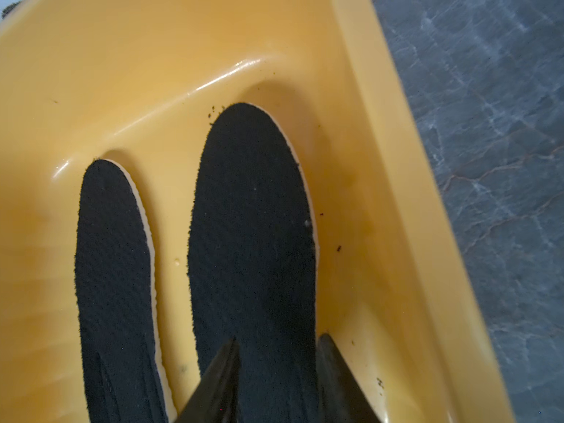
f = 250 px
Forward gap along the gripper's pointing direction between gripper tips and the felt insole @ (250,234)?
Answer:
About 34 millimetres.
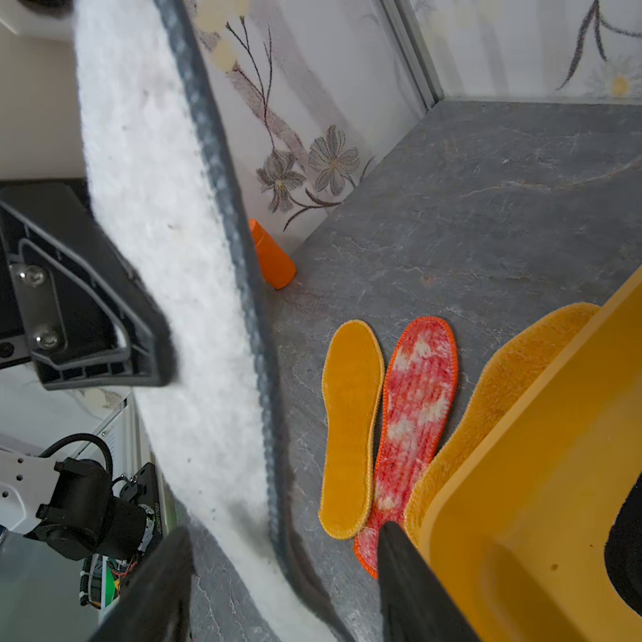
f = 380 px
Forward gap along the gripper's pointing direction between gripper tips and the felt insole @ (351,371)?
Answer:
About 327 millimetres.
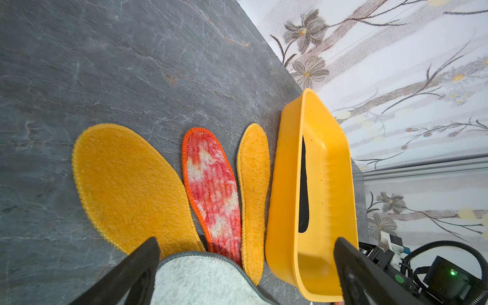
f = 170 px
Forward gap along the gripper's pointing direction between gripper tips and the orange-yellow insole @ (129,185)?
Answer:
About 70 millimetres.
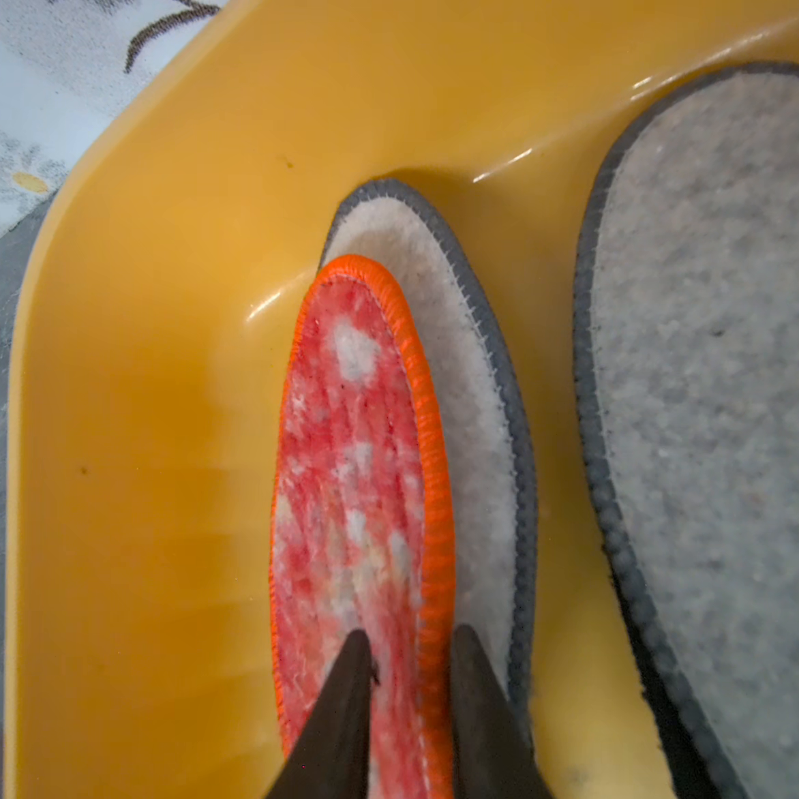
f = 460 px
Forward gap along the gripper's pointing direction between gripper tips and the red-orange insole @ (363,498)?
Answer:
About 29 millimetres.
